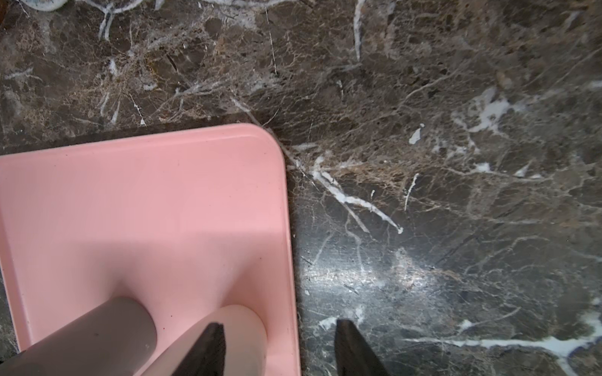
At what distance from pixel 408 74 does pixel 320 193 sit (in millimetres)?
104

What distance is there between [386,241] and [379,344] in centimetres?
8.5

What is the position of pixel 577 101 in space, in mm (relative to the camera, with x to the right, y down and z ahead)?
(171, -51, 174)

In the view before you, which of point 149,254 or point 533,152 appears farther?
point 149,254

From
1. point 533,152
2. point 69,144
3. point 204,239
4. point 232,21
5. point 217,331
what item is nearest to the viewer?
point 217,331

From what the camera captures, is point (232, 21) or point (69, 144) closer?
point (232, 21)

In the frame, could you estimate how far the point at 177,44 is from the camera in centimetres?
22.1

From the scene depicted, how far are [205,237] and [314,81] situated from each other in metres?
0.162

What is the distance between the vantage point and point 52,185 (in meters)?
0.268

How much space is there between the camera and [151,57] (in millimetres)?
228

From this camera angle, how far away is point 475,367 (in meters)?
0.207

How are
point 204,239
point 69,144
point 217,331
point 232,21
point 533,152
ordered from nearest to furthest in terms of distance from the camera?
point 217,331
point 533,152
point 232,21
point 204,239
point 69,144

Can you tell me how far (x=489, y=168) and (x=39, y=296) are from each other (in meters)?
0.497

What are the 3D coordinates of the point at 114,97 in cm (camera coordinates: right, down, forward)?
(-18.8, -8.5, 24.1)

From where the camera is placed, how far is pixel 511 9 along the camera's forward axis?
0.174 meters

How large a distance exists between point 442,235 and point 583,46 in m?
0.135

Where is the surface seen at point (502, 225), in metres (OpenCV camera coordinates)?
(0.140, 0.025, 0.191)

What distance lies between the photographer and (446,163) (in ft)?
0.632

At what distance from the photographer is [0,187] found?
11.17 inches

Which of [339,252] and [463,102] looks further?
[339,252]

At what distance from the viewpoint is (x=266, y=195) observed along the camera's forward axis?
21.9 cm

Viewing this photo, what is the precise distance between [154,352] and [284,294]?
6.89 inches

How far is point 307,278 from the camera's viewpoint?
0.225 m
